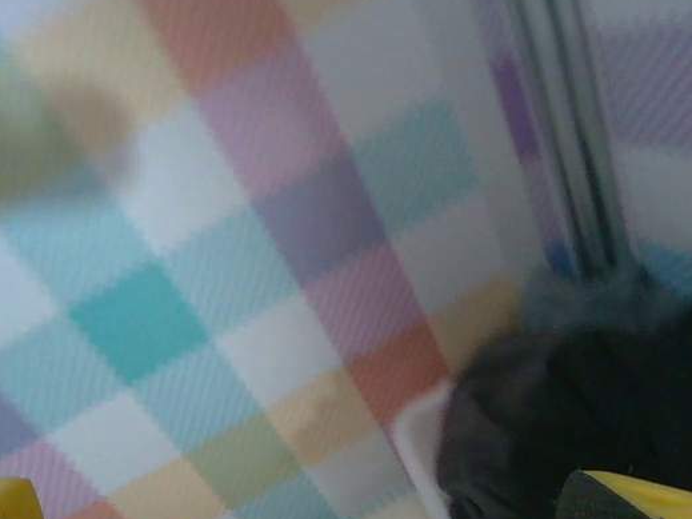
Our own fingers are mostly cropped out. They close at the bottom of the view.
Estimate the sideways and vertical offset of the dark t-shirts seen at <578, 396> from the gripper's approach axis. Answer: 7.6 in right, then 5.6 in down
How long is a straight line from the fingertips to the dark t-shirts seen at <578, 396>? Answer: 13.0 in
